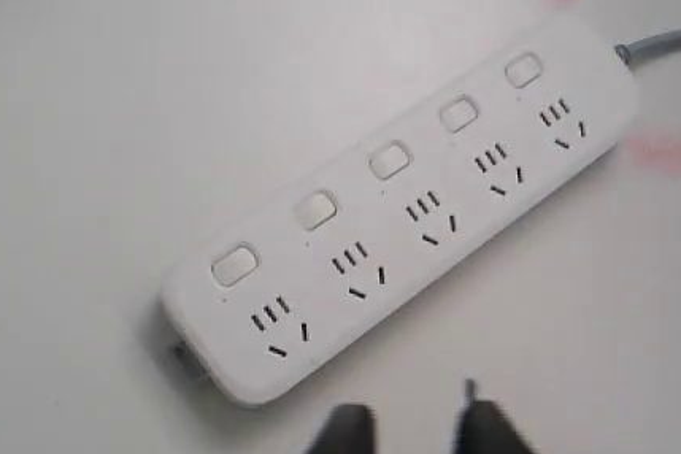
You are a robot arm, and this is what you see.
### I need the width of the power strip. Give it in inches.
about 2.8 inches

### For this image, determine the depth of the power strip. Give it in inches.
about 13.5 inches

